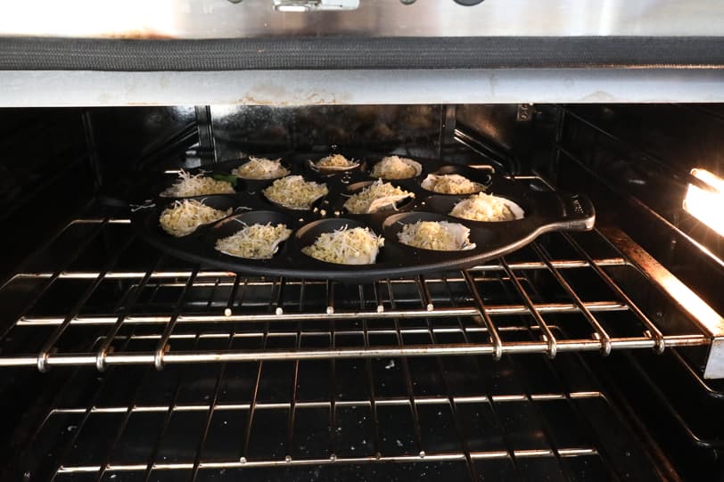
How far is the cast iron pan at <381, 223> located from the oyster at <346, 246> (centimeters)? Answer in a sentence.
Measured point to point, the cast iron pan at <381, 223> and the oyster at <346, 246> are 6.0 centimetres apart.
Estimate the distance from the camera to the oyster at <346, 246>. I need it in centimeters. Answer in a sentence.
From the lens, the oyster at <346, 246> is about 67.7 centimetres away.
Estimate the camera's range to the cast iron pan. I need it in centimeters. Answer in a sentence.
The depth at the cast iron pan is 72.4 centimetres.
